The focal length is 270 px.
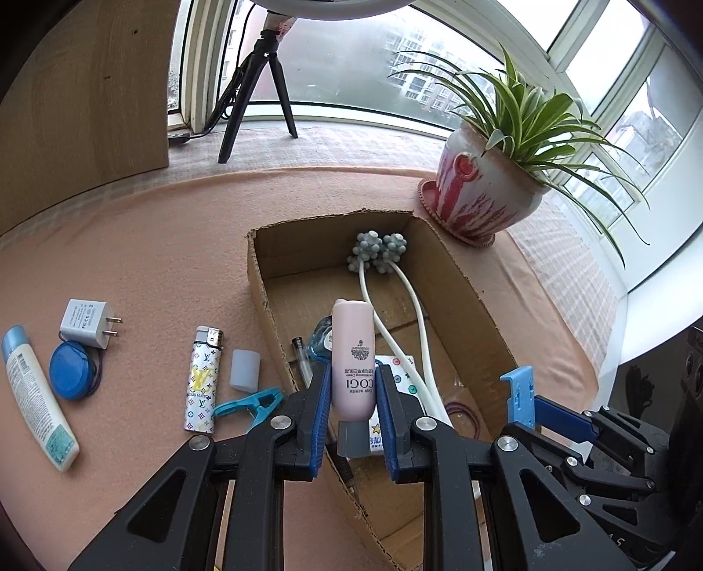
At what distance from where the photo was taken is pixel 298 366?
199 millimetres

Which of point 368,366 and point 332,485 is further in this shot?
point 332,485

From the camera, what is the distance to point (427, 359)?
0.680ft

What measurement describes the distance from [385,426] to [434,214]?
0.36 metres

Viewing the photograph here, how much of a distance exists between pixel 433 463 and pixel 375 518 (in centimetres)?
15.6

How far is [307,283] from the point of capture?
245 millimetres

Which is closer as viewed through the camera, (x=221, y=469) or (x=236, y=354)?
(x=221, y=469)

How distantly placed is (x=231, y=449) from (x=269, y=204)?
0.900 ft

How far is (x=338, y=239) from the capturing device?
0.24 meters

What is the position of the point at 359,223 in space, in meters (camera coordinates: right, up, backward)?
(0.006, 0.067, -0.234)

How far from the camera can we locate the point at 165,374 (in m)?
0.17

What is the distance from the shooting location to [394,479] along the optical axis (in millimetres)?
66

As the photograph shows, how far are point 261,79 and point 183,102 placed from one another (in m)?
0.14

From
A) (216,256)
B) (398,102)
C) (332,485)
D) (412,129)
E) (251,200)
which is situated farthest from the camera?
(412,129)

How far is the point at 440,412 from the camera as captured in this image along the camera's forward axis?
178 millimetres

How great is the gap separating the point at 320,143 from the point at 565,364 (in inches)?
21.35

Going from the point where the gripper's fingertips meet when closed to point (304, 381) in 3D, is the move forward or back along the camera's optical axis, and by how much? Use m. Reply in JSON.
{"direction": "forward", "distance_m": 0.066}

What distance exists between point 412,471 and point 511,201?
326 millimetres

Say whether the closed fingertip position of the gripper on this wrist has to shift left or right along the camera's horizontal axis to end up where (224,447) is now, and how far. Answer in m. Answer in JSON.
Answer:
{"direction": "left", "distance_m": 0.040}

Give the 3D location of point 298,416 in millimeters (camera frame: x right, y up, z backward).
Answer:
(-19, -40, -85)

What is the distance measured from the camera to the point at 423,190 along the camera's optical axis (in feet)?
1.30

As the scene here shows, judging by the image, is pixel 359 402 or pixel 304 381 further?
pixel 304 381

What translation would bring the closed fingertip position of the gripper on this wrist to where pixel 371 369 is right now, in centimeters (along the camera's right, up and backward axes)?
(0.8, 0.5, 1.7)

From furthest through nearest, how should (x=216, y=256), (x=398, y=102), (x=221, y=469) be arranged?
(x=398, y=102) → (x=216, y=256) → (x=221, y=469)

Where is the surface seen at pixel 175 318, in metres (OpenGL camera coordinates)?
(-0.148, -0.016, -0.191)

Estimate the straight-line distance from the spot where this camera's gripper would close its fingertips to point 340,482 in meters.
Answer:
0.06

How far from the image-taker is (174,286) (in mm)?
203
